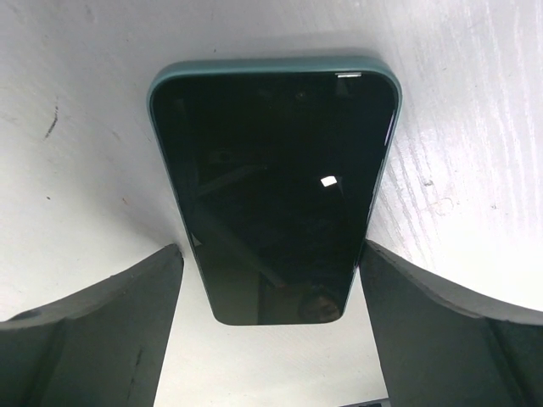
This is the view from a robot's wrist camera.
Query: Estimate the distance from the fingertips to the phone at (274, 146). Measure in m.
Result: ~0.060 m
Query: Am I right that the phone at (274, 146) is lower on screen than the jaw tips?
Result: no
